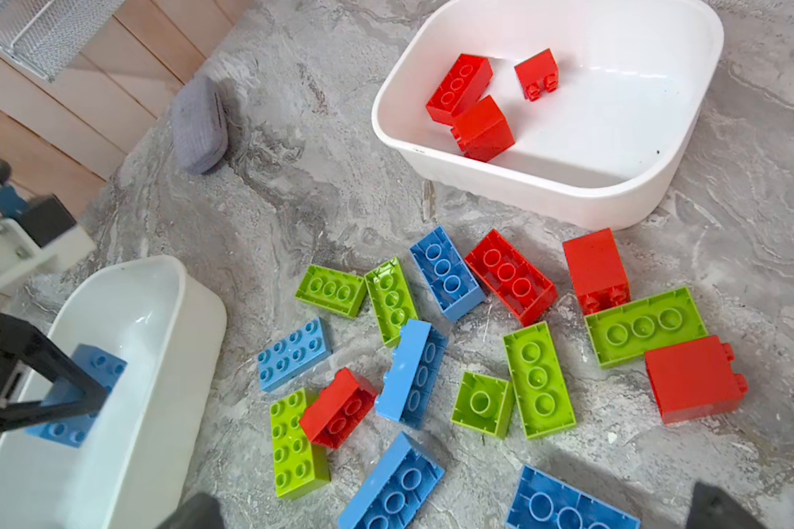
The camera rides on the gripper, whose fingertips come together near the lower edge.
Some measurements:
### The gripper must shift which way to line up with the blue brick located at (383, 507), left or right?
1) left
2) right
1) left

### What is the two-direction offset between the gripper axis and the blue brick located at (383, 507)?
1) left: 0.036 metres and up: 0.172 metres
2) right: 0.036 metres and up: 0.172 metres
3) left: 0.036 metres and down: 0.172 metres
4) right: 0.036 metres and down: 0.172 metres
3) left: 0.036 metres and down: 0.172 metres

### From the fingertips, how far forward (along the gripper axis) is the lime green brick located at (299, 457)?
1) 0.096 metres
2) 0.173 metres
2) 0.173 metres

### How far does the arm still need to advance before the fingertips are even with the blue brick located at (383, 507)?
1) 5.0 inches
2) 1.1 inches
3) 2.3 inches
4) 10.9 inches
1) 5.0 inches

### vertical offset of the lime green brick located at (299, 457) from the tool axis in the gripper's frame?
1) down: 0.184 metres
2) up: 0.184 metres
1) down: 0.184 metres

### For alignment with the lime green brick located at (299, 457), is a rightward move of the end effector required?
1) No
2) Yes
1) No

